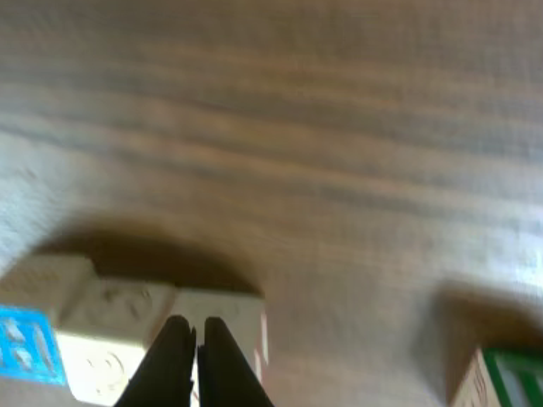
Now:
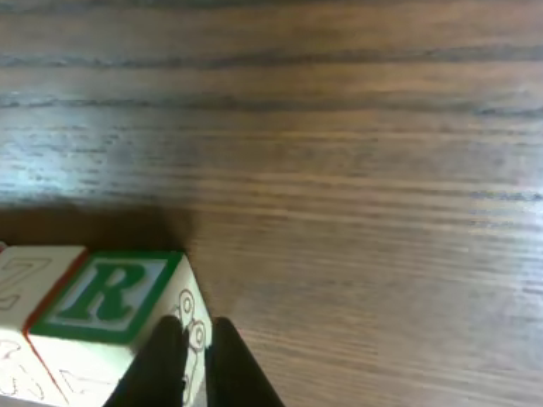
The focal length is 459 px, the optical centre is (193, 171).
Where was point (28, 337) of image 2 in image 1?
hidden
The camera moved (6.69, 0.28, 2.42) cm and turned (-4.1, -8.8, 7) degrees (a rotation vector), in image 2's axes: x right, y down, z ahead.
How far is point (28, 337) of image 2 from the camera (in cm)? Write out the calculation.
In image 1: hidden, so can't triangulate
Depth by eye ≈ 10.3 cm
